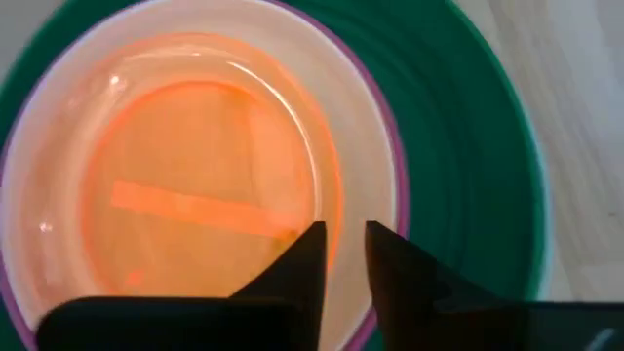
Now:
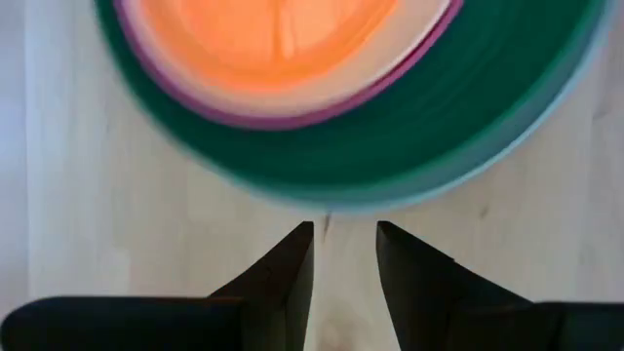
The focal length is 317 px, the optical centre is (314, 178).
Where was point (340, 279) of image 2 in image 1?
out of view
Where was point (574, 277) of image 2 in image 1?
out of view
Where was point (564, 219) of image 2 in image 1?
out of view
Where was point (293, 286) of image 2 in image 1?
on the gripper
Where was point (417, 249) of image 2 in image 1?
on the gripper
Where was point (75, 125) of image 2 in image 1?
out of view
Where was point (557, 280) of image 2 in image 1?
out of view
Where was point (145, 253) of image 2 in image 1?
out of view
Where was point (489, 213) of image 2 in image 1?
out of view
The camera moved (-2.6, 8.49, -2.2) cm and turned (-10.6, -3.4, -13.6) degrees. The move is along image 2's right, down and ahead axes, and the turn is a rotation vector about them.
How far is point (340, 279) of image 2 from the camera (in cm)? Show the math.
Match in image 1: out of view, so can't triangulate
Depth ≈ 20.4 cm
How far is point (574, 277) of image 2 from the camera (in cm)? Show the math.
Match in image 1: out of view, so can't triangulate
Depth ≈ 17.9 cm
